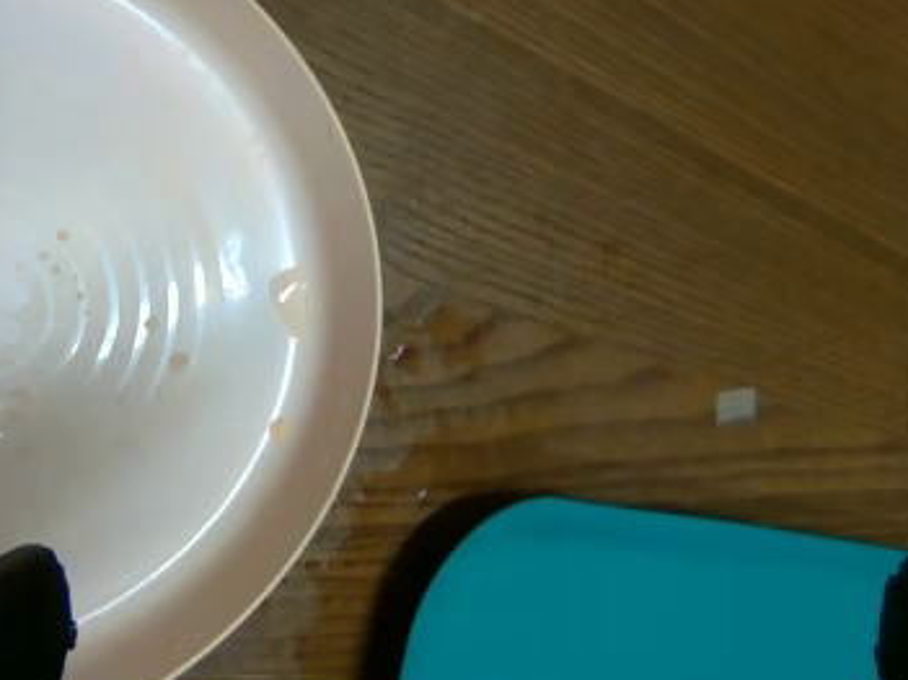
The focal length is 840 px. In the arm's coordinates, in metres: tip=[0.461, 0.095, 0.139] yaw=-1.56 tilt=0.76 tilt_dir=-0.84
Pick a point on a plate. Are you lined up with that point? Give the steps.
Plate: at (14, 254)
Going straight down, the gripper lands at: (148, 435)
Error right in the picture ≈ -0.031 m
Error up in the picture ≈ 0.043 m
Picture right, in the arm's axes = (cos(yaw), sin(yaw)) = (cos(-1.56), sin(-1.56)) = (0.011, -1.000)
Picture up, in the arm's axes = (-sin(yaw), cos(yaw)) = (1.000, 0.011)
Move = error right × picture right + error up × picture up = -0.031 × (0.011, -1.000) + 0.043 × (1.000, 0.011) = (0.043, 0.031) m
Goal = tip + move = (0.461, 0.095) + (0.043, 0.031) = (0.504, 0.126) m
Length of the move = √(0.043² + 0.031²) = 0.053 m
Lined up (within 0.02 m)? 0.053 ≥ 0.02, so no
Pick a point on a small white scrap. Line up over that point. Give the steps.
Small white scrap: at (738, 399)
Going straight down, the gripper lands at: (148, 435)
Error right in the picture ≈ 0.240 m
Error up in the picture ≈ -0.006 m, after correcting for the viewing angle (in raw pixels, the point is above the landing spot)
Picture right, in the arm's axes = (cos(yaw), sin(yaw)) = (cos(-1.56), sin(-1.56)) = (0.011, -1.000)
Picture up, in the arm's axes = (-sin(yaw), cos(yaw)) = (1.000, 0.011)
Move = error right × picture right + error up × picture up = 0.240 × (0.011, -1.000) + (-0.006) × (1.000, 0.011) = (-0.003, -0.240) m
Goal = tip + move = (0.461, 0.095) + (-0.003, -0.240) = (0.458, -0.145) m
Length of the move = √((-0.003)² + (-0.240)²) = 0.240 m
Lined up before the move (within 0.02 m)? 0.240 ≥ 0.02, so no
